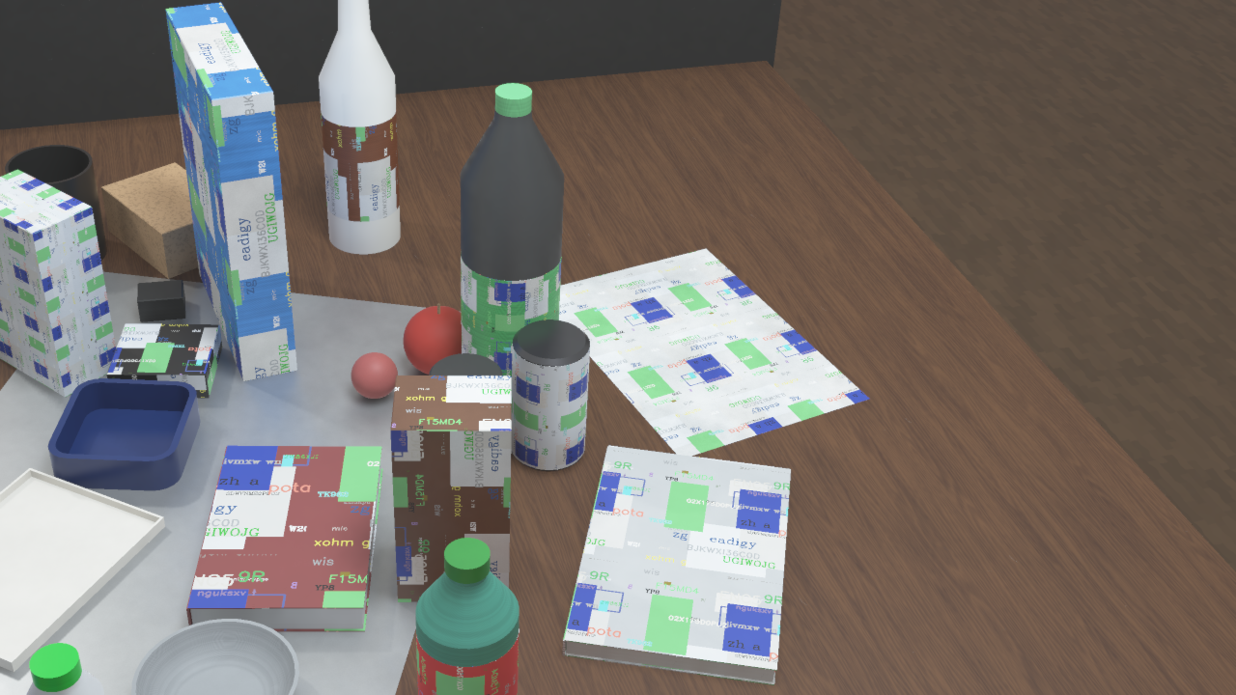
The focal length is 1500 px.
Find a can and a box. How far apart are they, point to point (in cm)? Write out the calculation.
Can: pixel (549, 394), depth ~ 126.7 cm
Box: pixel (169, 354), depth ~ 138.5 cm
Offset in the image plane ~ 35.7 cm
Depth offset = 138.5 - 126.7 = 11.8 cm
Distance = sqrt(offset in the image plane**2 + depth offset**2) = sqrt(35.7**2 + 11.8**2) = 37.6 cm
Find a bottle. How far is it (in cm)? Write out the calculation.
Position in the image: (509, 231)
Edges: (512, 83), (512, 345)
Span in pixels = 345 - 83 = 262 px
Physical span ~ 23.1 cm
Distance from the camera = focal length * physical span / span in pixels = 1500 * 23.1 / 262 = 132.3 cm
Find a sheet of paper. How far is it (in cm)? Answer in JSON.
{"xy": [701, 352], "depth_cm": 148.0}
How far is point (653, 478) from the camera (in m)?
1.295
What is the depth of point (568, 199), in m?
1.713
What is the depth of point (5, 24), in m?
1.706
